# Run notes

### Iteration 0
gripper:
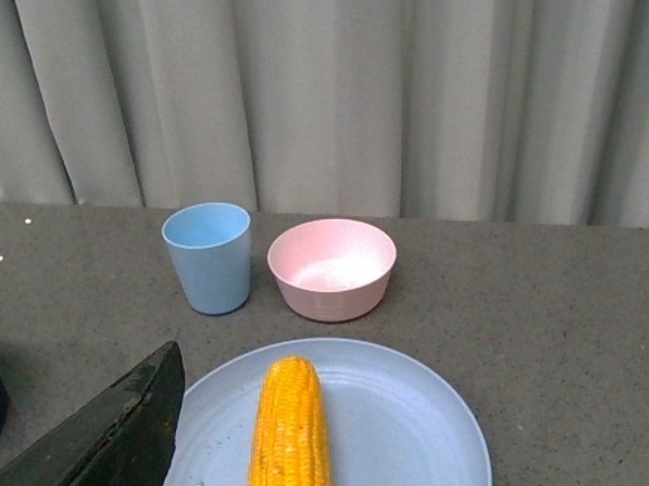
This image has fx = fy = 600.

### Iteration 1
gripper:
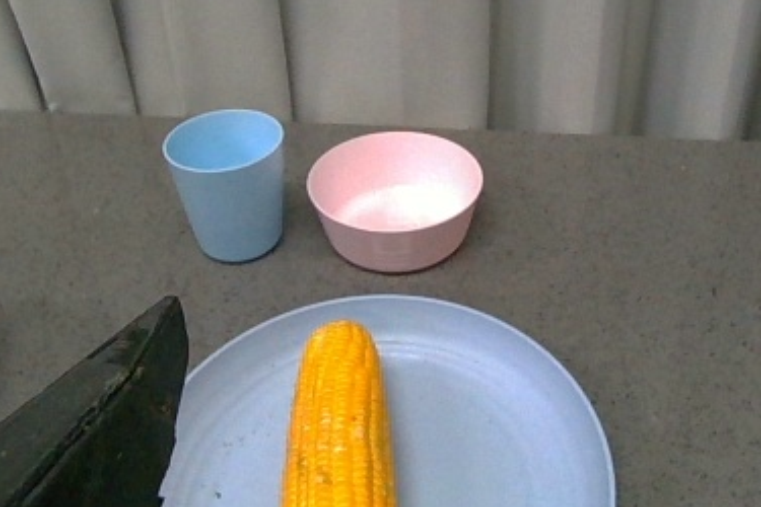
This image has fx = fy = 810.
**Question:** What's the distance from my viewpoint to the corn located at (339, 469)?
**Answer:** The corn located at (339, 469) appears at a camera distance of 13.6 inches.

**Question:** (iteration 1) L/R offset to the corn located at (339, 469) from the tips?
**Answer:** The arm's lateral step to align the jaws with the corn located at (339, 469) is 2.0 inches to the left.

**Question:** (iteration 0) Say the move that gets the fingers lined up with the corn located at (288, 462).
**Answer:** Lining up the fingers on the corn located at (288, 462) means moving them 2.2 inches to the left and 9.0 inches down.

